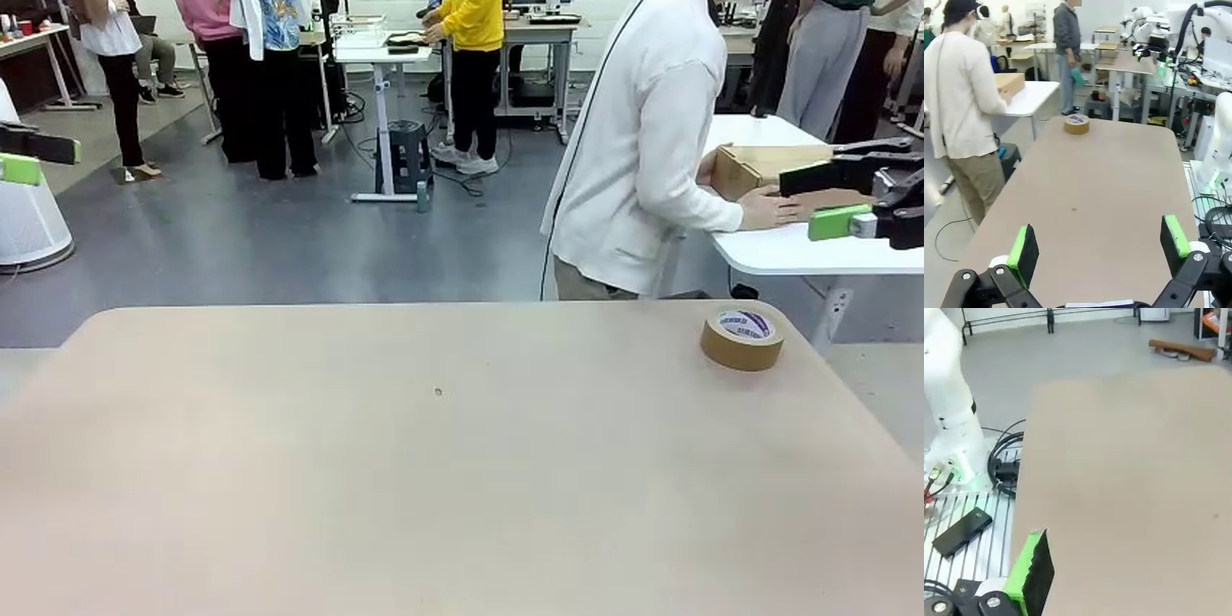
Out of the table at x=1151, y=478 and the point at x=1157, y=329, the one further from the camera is the point at x=1157, y=329.
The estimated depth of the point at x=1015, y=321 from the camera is 4.10 m.
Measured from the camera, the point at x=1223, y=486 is 0.66 m away.
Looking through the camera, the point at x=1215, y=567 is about 0.53 m away.
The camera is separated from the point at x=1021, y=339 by 3.84 m.
